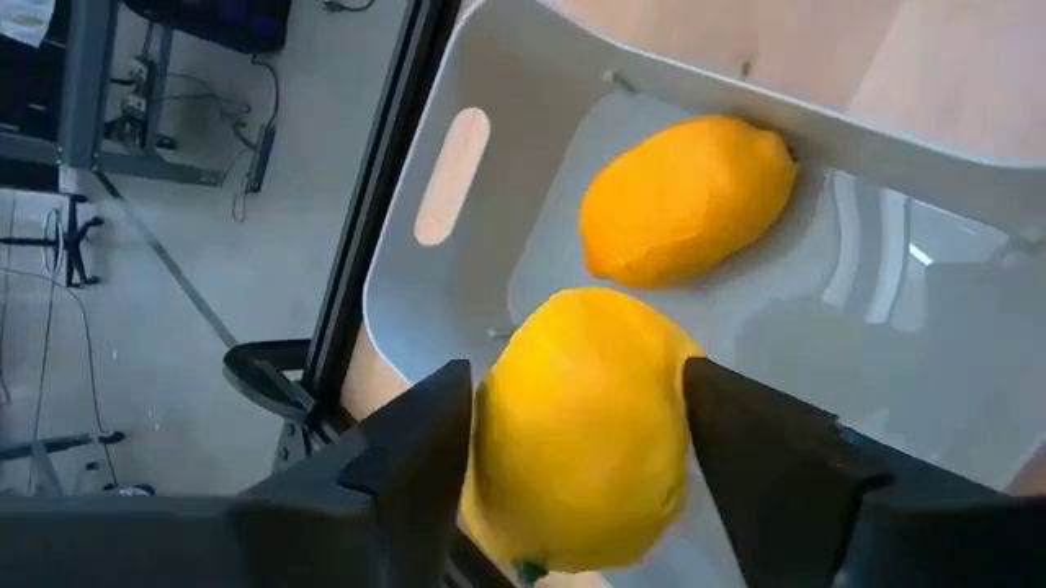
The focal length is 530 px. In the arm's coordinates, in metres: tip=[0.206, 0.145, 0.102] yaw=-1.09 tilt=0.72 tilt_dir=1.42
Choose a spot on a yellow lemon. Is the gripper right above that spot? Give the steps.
Yellow lemon: pixel (582, 428)
Where the gripper would land: (576, 391)
Gap right in the picture: about 0.010 m
Gap up in the picture: about -0.004 m
Picture right, in the arm's axes = (cos(yaw), sin(yaw)) = (cos(-1.09), sin(-1.09)) = (0.462, -0.887)
Picture up, in the arm's axes = (-sin(yaw), cos(yaw)) = (0.887, 0.462)
Move = gap right * picture right + gap up * picture up = 0.010 * (0.462, -0.887) + (-0.004) * (0.887, 0.462) = (0.001, -0.011) m
Target = tip + move = (0.206, 0.145) + (0.001, -0.011) = (0.207, 0.134) m
Length of the move = sqrt(0.001^2 + (-0.011)^2) = 0.011 m
Lined up (within 0.02 m)? 0.011 < 0.02, so yes
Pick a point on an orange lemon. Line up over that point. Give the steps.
Orange lemon: pixel (687, 195)
Where the gripper would land: (576, 391)
Gap right in the picture: about 0.001 m
Gap up in the picture: about 0.056 m
Picture right, in the arm's axes = (cos(yaw), sin(yaw)) = (cos(-1.09), sin(-1.09)) = (0.462, -0.887)
Picture up, in the arm's axes = (-sin(yaw), cos(yaw)) = (0.887, 0.462)
Move = gap right * picture right + gap up * picture up = 0.001 * (0.462, -0.887) + 0.056 * (0.887, 0.462) = (0.050, 0.025) m
Target = tip + move = (0.206, 0.145) + (0.050, 0.025) = (0.256, 0.170) m
Length of the move = sqrt(0.050^2 + 0.025^2) = 0.056 m
Lined up already (within 0.02 m)? 0.056 >= 0.02, so no
